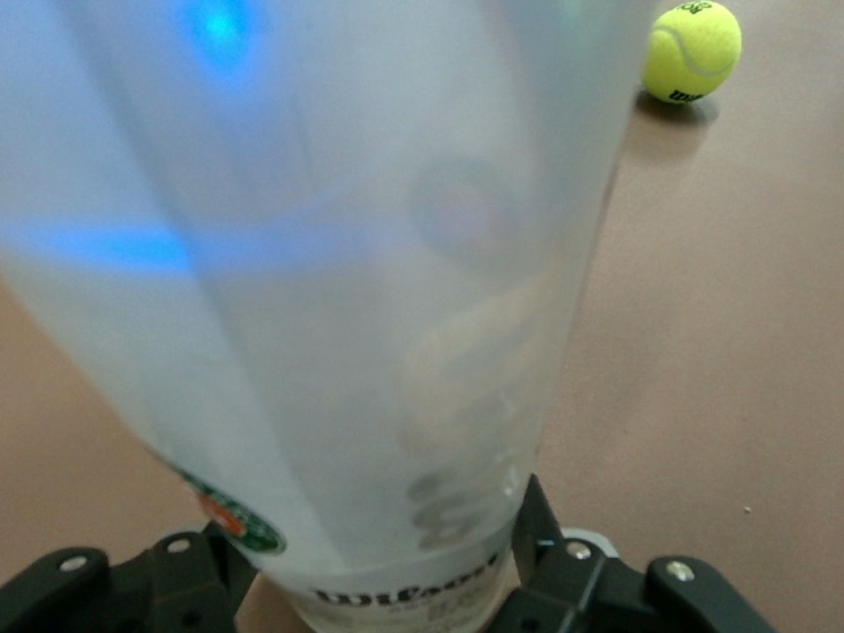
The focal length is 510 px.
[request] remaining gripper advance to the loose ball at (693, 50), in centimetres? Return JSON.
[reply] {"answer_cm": 20.9}
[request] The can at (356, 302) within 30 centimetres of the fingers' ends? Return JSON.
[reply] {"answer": true}
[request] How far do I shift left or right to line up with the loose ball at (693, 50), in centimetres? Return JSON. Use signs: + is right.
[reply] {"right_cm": 19.5}
